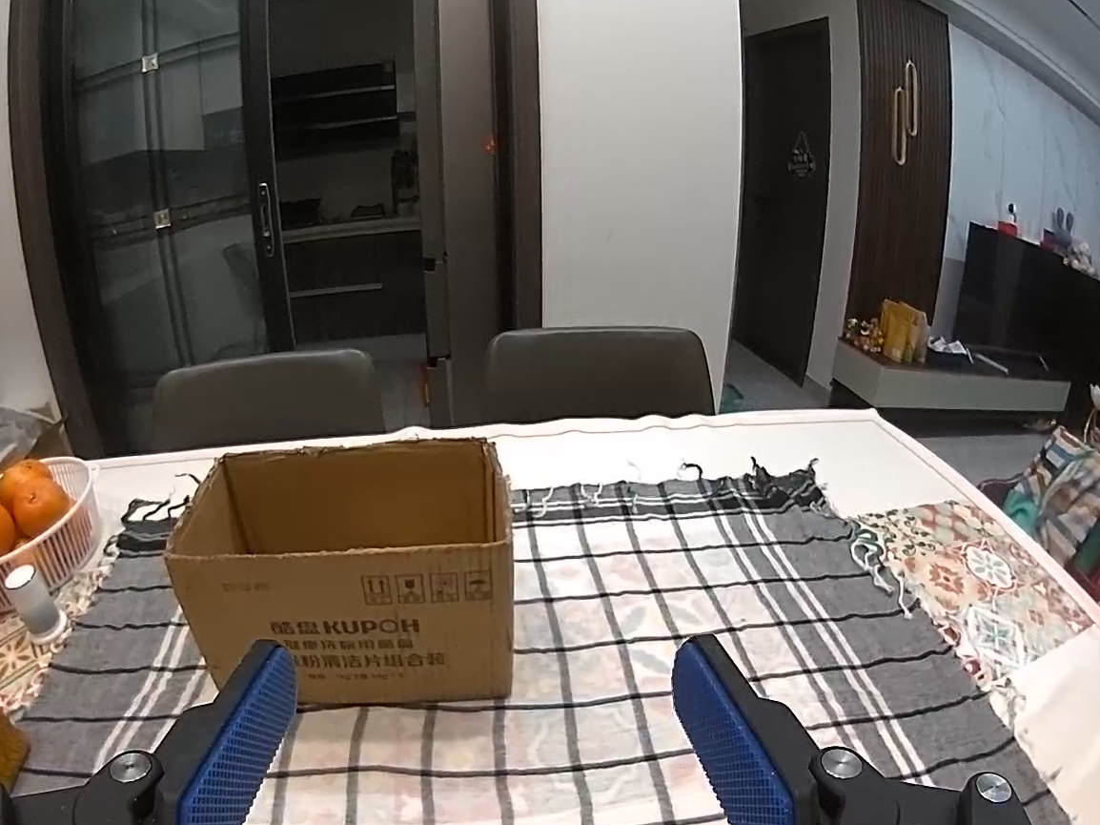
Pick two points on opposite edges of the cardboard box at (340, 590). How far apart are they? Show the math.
Real span ≈ 20.3 cm
Opposite edges: (332, 448), (348, 703)
Span in the image = √((348 - 332)² + (703 - 448)²) = 256 px
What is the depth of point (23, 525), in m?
0.493
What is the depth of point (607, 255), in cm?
150.3
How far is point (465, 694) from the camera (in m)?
0.421
